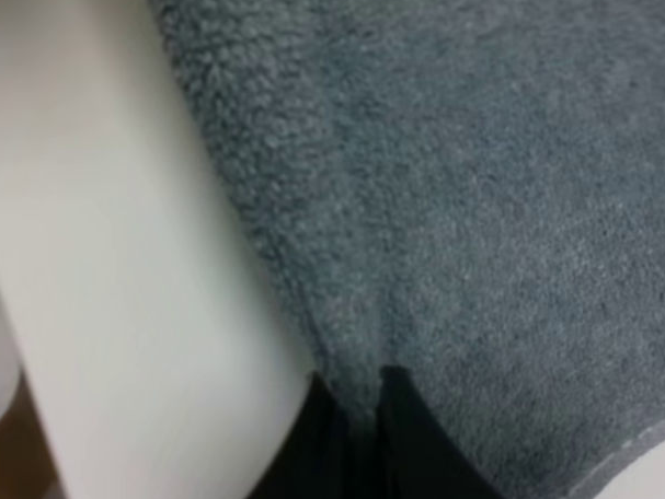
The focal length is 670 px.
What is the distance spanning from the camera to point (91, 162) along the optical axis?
0.559 ft

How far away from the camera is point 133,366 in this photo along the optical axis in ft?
0.606

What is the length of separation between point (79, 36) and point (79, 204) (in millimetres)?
41

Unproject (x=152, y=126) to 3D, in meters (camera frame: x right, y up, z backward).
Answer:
(-0.045, 0.031, -0.168)

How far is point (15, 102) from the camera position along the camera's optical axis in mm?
167

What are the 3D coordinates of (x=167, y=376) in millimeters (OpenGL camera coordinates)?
(-46, -35, -186)

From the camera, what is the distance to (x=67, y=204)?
6.81 inches

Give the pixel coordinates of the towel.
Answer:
[480,173]

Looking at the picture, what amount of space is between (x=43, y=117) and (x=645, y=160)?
15.8cm

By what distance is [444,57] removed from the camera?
0.173 metres

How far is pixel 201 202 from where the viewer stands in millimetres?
173

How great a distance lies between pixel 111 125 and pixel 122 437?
0.287 ft

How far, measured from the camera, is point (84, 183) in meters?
0.172

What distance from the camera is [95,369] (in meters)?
0.185

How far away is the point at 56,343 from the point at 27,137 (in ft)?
0.180
